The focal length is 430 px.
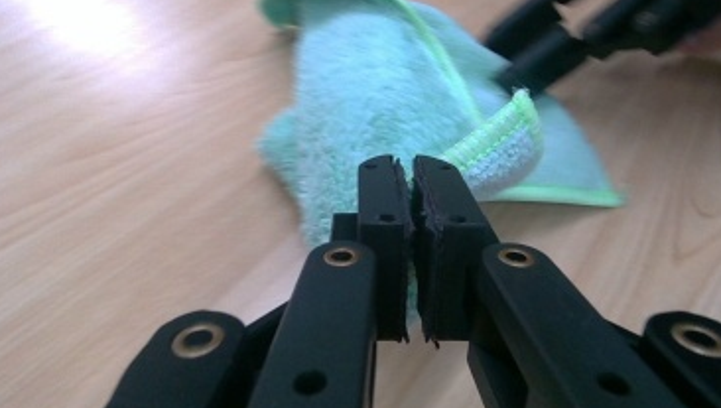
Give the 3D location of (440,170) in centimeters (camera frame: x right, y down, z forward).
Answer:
(2.0, -0.8, 10.8)

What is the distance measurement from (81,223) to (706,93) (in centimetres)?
31.8

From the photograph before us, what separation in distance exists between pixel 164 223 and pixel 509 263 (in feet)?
0.511

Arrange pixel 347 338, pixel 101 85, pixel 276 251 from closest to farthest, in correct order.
pixel 347 338, pixel 276 251, pixel 101 85

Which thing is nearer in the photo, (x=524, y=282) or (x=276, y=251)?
(x=524, y=282)

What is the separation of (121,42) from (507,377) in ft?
0.879

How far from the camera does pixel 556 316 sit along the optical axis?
61mm

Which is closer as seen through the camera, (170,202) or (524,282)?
(524,282)

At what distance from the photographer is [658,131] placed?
21.1 centimetres

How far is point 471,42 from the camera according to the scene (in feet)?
0.701

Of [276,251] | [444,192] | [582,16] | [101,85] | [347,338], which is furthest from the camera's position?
[582,16]

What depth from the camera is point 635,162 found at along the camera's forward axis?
0.200 meters

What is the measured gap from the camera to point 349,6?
203 millimetres

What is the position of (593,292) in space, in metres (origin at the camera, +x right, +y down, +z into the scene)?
(0.093, 0.035, 0.167)

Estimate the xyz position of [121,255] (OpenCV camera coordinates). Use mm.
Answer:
(-97, 21, 178)

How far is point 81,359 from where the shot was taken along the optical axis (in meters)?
0.157

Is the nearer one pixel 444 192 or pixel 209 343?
pixel 209 343

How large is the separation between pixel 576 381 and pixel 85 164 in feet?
0.719

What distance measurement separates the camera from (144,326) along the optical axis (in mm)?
162

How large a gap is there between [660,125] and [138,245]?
0.255 meters

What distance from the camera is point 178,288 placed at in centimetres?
17.0

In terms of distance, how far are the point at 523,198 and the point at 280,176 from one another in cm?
10.5

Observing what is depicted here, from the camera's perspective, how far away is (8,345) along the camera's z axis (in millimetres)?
159
